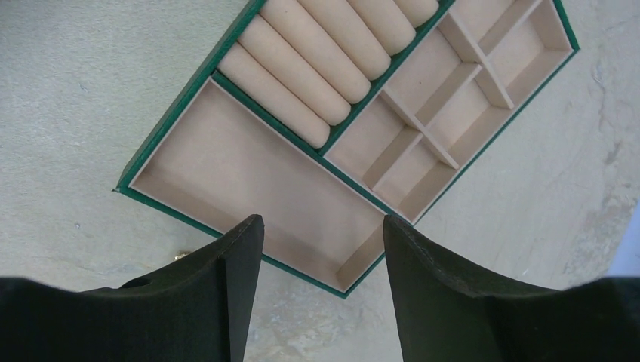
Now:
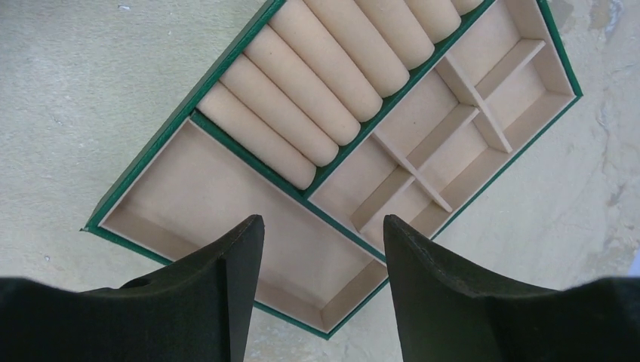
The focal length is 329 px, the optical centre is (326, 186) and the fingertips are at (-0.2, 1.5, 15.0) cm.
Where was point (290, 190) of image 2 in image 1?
[307, 148]
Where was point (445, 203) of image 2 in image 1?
[452, 160]
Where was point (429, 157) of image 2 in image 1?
[436, 114]
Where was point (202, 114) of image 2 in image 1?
[222, 74]
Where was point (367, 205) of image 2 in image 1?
[378, 164]
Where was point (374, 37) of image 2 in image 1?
out of view
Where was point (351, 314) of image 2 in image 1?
[365, 273]
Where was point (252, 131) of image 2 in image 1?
[269, 90]
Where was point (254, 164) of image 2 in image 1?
[272, 123]
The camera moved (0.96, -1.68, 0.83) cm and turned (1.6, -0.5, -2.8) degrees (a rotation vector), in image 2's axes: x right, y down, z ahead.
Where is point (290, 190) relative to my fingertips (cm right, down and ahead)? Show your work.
Same point in image 1: (307, 148)
Lens distortion: small
Without the rotation = (307, 148) rotated by (-1.6, 0.5, 2.8) degrees = (312, 156)
Disparity in y = 156 − 190 = -34 px
Pixels from centre = 156 − 186 = -30 px
Depth = (focal length × move down − pixels from centre × move ahead) ÷ disparity = (329 × (-1.68) − (-30) × 0.83) ÷ (-34) = (-552.72 − (-24.9)) ÷ (-34) = -527.82 ÷ (-34) = 15.5 cm
Right of the camera = (x − centre x) × depth ÷ focal length = (290 − 326) × 15.5 ÷ 329 = -1.7 cm
Down from the camera = (y − centre y) × depth ÷ focal length = (190 − 186) × 15.5 ÷ 329 = 0.2 cm
From the fingertips = (right, down, depth) − fingertips = (-1.7, 0.2, 15.5) − (-0.2, 1.5, 15.0) = (-1.5, -1.3, 0.5) cm
Would the fingertips close on that exact spot? maybe
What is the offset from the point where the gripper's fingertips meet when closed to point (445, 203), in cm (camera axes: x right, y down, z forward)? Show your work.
Same point in image 1: (452, 160)
Lens distortion: small
Without the rotation = (452, 160) rotated by (-1.6, 0.5, 2.8) degrees = (456, 175)
Disparity in y = 175 − 203 = -28 px
Pixels from centre = 175 − 186 = -11 px
Depth = (focal length × move down − pixels from centre × move ahead) ÷ disparity = (329 × (-1.68) − (-11) × 0.83) ÷ (-28) = (-552.72 − (-9.13)) ÷ (-28) = -543.59 ÷ (-28) = 19.4 cm
Right of the camera = (x − centre x) × depth ÷ focal length = (445 − 326) × 19.4 ÷ 329 = 7.0 cm
Down from the camera = (y − centre y) × depth ÷ focal length = (203 − 186) × 19.4 ÷ 329 = 1.0 cm
From the fingertips = (right, down, depth) − fingertips = (7.0, 1.0, 19.4) − (-0.2, 1.5, 15.0) = (7.2, -0.5, 4.4) cm
Would the fingertips close on that exact spot? no
